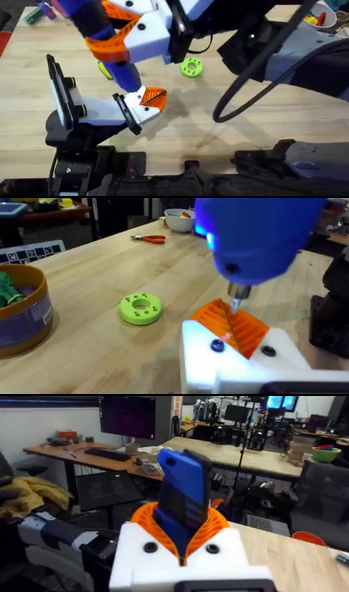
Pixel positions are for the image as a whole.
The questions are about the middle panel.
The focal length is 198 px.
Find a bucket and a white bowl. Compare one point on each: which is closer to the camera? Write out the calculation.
Bucket: pixel (24, 314), depth: about 29.0 cm
White bowl: pixel (180, 219), depth: about 81.6 cm
Depths: 29.0 < 81.6
Answer: bucket
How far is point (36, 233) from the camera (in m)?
3.21
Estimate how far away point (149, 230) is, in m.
0.86
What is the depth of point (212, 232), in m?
0.08
